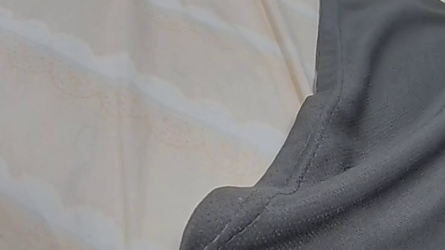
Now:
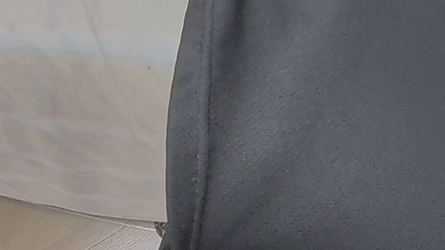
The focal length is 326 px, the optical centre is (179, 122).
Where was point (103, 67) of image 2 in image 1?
out of view
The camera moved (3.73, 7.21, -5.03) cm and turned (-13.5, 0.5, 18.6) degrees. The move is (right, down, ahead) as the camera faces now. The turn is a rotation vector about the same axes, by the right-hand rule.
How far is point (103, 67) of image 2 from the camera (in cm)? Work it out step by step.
Match in image 1: out of view, so can't triangulate
Depth by eye ≈ 19.0 cm
